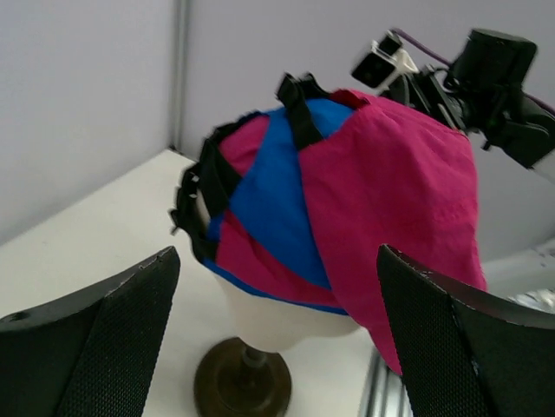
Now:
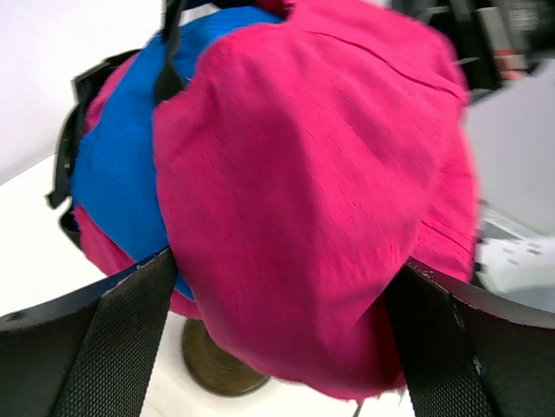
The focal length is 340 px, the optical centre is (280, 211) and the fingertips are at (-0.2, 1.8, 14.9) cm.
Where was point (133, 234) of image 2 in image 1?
[279, 230]
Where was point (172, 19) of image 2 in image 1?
[298, 103]
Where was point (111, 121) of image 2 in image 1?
[265, 160]
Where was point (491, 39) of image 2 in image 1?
[448, 121]
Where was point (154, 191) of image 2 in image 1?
[302, 199]
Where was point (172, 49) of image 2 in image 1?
[307, 118]
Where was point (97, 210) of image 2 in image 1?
[253, 217]
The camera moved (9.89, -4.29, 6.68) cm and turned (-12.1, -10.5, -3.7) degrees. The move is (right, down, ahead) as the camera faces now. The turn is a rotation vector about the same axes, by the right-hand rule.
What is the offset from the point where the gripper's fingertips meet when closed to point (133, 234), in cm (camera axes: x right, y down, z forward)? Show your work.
Match in image 1: (279, 230)
Lens distortion: small
Corrected for the turn = (279, 230) rotated by (12.1, 10.5, 3.7) degrees = (344, 159)
Shift in x = 344 - 133 = 211 px
Pixels from centre = 344 - 280 = 64 px
Depth = (focal length × move right - pixels from centre × move ahead) / shift = (340 × 9.89 - 64 × 6.68) / 211 = (3362.6 - 427.52) / 211 = 2935.08 / 211 = 13.9 cm
Right of the camera = (x - centre x) × depth / focal length = (133 - 280) × 13.9 / 340 = -6.0 cm
Down from the camera = (y - centre y) × depth / focal length = (234 - 211) × 13.9 / 340 = 0.9 cm
From the fingertips = (right, down, depth) - fingertips = (-6.0, 0.9, 13.9) - (-0.2, 1.8, 14.9) = (-5.8, -0.9, -1.0) cm
If I closed now, would that point be between the fingertips? no
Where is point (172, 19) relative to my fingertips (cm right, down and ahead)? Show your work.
Match in image 1: (298, 103)
Lens distortion: small
Corrected for the turn = (298, 103) rotated by (12.1, 10.5, 3.7) degrees = (378, 16)
Shift in x = 378 - 172 = 206 px
Pixels from centre = 378 - 280 = 98 px
Depth = (focal length × move right - pixels from centre × move ahead) / shift = (340 × 9.89 - 98 × 6.68) / 206 = (3362.6 - 654.64) / 206 = 2707.96 / 206 = 13.1 cm
Right of the camera = (x - centre x) × depth / focal length = (172 - 280) × 13.1 / 340 = -4.2 cm
Down from the camera = (y - centre y) × depth / focal length = (19 - 211) × 13.1 / 340 = -7.4 cm
From the fingertips = (right, down, depth) - fingertips = (-4.2, -7.4, 13.1) - (-0.2, 1.8, 14.9) = (-4.0, -9.2, -1.8) cm
If I closed now, would that point be between the fingertips? no
